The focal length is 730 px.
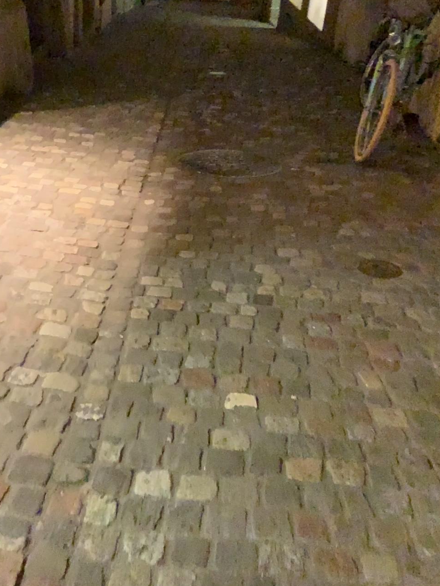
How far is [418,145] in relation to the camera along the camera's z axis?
502 centimetres

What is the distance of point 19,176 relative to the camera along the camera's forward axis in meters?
3.88

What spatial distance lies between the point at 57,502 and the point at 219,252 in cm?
172

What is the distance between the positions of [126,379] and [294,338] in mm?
657

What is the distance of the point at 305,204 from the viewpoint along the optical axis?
3.93 metres

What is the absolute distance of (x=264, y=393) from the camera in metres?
2.26

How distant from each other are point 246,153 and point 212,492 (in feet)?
10.8

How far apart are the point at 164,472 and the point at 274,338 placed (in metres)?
0.84

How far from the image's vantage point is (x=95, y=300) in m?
2.72

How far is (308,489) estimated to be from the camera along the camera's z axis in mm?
1864

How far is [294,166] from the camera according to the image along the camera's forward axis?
4.56 meters

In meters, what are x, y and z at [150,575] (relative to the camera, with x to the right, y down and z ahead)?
(-0.15, 0.61, 1.56)

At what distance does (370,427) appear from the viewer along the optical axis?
2.14 meters

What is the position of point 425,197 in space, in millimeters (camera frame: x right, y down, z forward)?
(1123, -522, 4098)

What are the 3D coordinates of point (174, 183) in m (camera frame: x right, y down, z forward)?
(-0.26, -0.61, 4.12)

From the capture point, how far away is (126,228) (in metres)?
3.42
